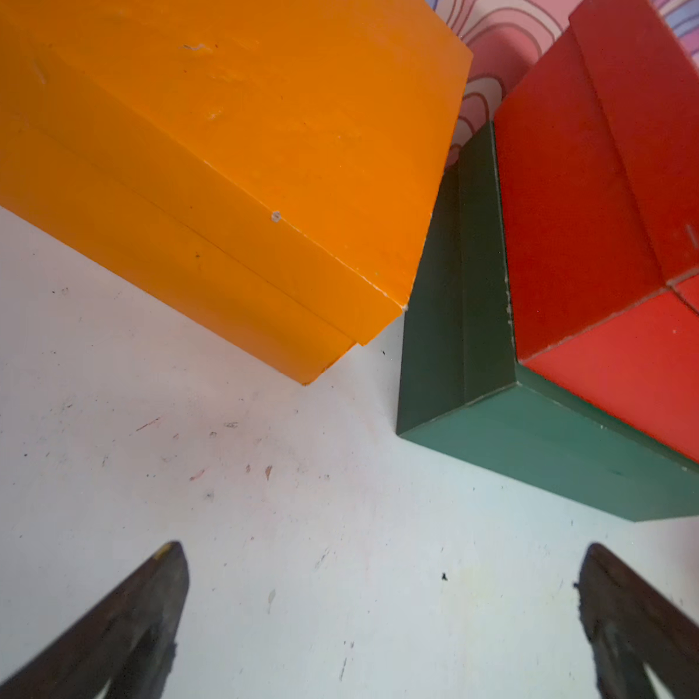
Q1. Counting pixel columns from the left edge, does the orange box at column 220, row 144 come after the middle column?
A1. no

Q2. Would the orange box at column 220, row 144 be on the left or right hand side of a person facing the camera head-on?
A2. right

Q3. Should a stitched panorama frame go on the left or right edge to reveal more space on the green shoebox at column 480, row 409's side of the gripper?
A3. right

